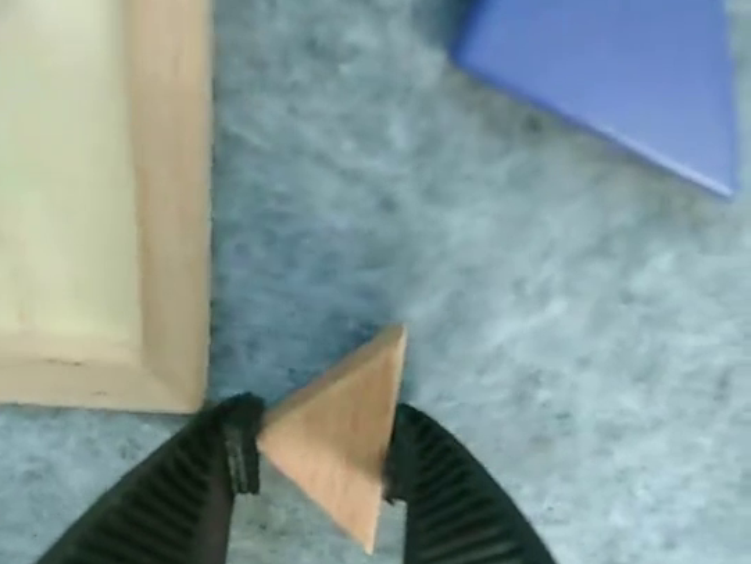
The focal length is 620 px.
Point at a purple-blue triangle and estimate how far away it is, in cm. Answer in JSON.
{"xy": [612, 50], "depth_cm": 8.0}
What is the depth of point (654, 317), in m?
0.11
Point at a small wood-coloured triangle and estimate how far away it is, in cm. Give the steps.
Location: (342, 438)
Opposite edges: (262, 421), (389, 440)
Size in pixels = sqrt((389 - 262)**2 + (440 - 421)**2) = 128 px
Physical size ~ 2.2 cm
Depth = focal length * physical size / size in pixels = 620 * 2.2 / 128 = 10.7 cm
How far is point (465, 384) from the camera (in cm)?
11.5
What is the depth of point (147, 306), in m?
0.10
